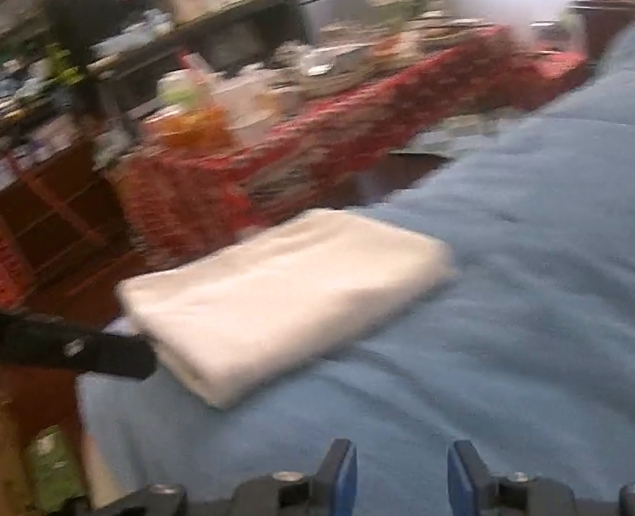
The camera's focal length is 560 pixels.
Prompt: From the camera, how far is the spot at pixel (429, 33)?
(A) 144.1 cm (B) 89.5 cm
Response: (A)

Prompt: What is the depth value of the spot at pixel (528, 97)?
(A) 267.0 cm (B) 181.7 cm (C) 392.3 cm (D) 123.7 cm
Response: (B)

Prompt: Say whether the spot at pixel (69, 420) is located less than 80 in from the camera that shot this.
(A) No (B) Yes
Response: (B)

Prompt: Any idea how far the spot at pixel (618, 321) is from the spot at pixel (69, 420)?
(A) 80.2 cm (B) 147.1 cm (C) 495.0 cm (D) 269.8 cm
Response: (B)

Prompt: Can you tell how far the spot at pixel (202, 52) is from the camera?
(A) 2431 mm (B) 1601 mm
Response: (A)

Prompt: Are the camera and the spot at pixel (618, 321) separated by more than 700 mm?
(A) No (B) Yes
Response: (A)

